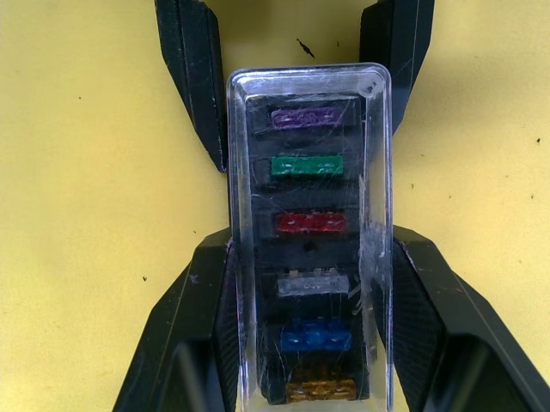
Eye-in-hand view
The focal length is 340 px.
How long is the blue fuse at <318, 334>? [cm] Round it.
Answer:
About 2 cm
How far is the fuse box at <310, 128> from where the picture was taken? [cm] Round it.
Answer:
About 9 cm
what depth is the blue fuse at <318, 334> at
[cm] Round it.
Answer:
About 9 cm
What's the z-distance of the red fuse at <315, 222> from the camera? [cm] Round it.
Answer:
About 9 cm
